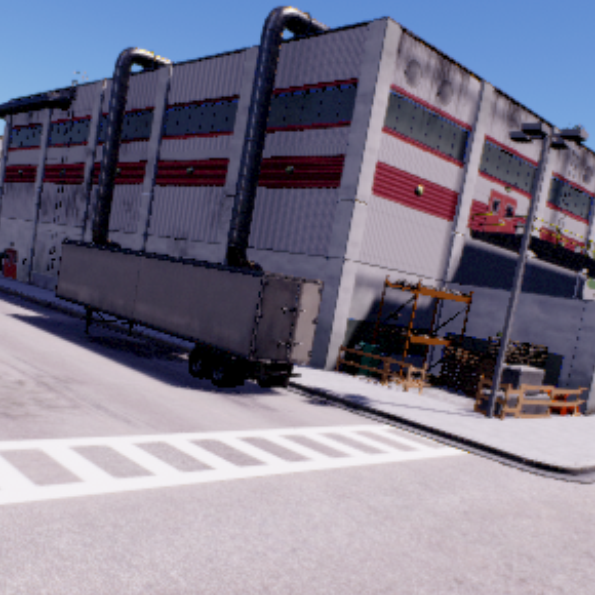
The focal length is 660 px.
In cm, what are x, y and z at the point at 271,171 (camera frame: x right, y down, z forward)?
(-133, -609, 3264)

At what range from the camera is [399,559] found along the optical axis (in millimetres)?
9673

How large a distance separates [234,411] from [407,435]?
5065 mm

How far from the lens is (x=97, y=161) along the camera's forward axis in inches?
1778

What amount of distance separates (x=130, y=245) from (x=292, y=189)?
14.2 metres

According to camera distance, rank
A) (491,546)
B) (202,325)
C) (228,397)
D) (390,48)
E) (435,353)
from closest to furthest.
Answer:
(491,546), (228,397), (202,325), (390,48), (435,353)

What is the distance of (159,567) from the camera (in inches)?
312

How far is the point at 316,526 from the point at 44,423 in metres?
6.50

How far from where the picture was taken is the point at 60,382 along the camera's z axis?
17734 millimetres

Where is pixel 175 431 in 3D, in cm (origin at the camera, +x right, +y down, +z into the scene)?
(-281, 309, 1469)

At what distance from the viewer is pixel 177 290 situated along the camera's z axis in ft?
78.0

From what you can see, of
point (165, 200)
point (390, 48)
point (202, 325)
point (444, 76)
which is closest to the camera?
point (202, 325)

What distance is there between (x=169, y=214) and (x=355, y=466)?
88.3 feet

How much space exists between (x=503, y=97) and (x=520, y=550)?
97.3 ft

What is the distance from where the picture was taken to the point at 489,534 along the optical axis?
38.0 ft

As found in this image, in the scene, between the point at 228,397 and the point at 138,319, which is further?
the point at 138,319

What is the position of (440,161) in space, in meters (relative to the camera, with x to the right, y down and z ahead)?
(6.80, -6.49, 32.77)

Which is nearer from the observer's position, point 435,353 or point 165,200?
point 435,353

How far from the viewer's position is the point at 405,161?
30.9 metres

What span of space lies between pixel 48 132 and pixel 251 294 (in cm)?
3717

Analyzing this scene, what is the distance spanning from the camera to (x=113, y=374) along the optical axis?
20.4 m

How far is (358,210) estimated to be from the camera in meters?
28.7

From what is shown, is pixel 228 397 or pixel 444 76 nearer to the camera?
pixel 228 397
